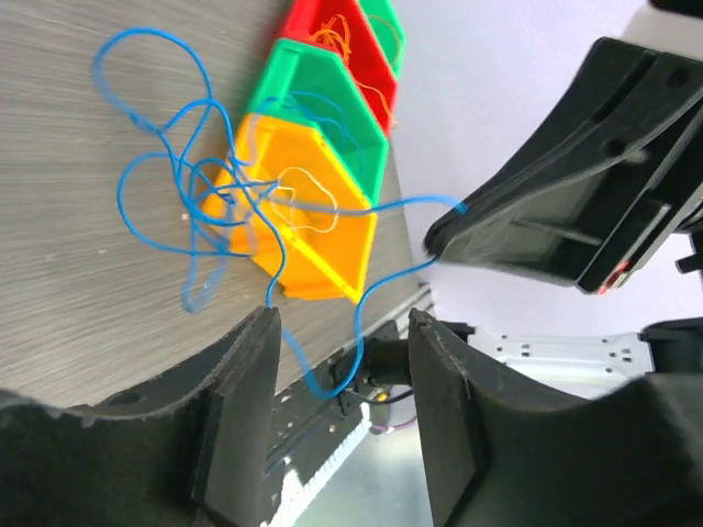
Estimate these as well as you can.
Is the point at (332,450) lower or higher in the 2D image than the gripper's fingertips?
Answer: The point at (332,450) is lower in the 2D image.
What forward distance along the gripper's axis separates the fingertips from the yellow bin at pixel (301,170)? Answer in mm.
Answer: Approximately 280 millimeters.
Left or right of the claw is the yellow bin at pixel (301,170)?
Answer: Left, I think.
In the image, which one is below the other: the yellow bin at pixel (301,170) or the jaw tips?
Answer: The jaw tips appear below the yellow bin at pixel (301,170) in the image.
